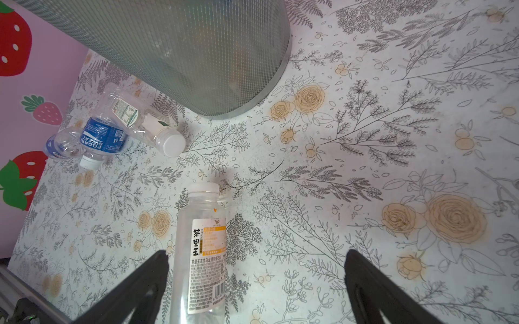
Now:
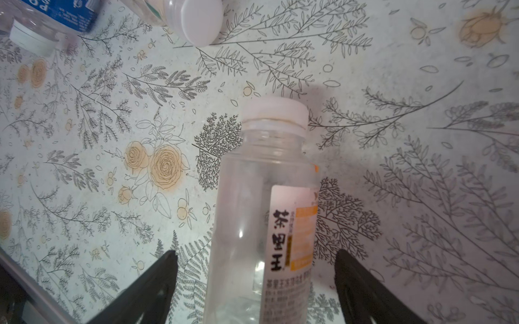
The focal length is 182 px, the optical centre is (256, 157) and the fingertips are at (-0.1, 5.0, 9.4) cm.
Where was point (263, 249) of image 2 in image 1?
[190, 247]
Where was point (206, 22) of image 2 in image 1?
[176, 146]
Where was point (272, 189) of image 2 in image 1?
[193, 221]
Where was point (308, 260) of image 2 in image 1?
[214, 252]
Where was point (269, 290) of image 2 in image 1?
[193, 264]
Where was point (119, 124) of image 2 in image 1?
[135, 201]
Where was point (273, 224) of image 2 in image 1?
[193, 235]
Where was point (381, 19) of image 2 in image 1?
[252, 134]
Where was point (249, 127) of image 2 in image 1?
[189, 196]
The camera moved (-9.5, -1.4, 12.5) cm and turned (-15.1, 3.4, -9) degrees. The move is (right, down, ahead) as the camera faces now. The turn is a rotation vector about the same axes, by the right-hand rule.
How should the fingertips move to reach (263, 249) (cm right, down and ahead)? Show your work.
Match in image 1: (190, 247)
Lens distortion: small
Corrected for the turn = (190, 247) rotated by (15.1, -3.4, 9) degrees = (174, 183)
Parallax in x = 174 - 263 = -89 px
Pixels from centre = 174 - 256 = -82 px
Depth = (focal length * move right - pixels from centre * move ahead) / parallax = (182 * (-9.5) - (-82) * 12.5) / (-89) = (-1729 - (-1025)) / (-89) = -704 / (-89) = 7.9 cm
Right of the camera: about 0.3 cm
Down from the camera: about 3.8 cm
Offset = (right, down, depth) - fingertips = (0.3, 3.8, 7.9) - (-0.1, 5.0, 9.4) = (0.4, -1.2, -1.5) cm
Between the fingers? maybe
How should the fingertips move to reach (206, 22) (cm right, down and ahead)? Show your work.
Match in image 1: (176, 146)
Lens distortion: small, but non-square pixels can throw off triangulation
Estimated depth: about 13.7 cm
Right of the camera: about -3.8 cm
Down from the camera: about -9.6 cm
Offset = (right, down, depth) - fingertips = (-3.8, -9.6, 13.7) - (-0.1, 5.0, 9.4) = (-3.7, -14.6, 4.3) cm
Between the fingers? no
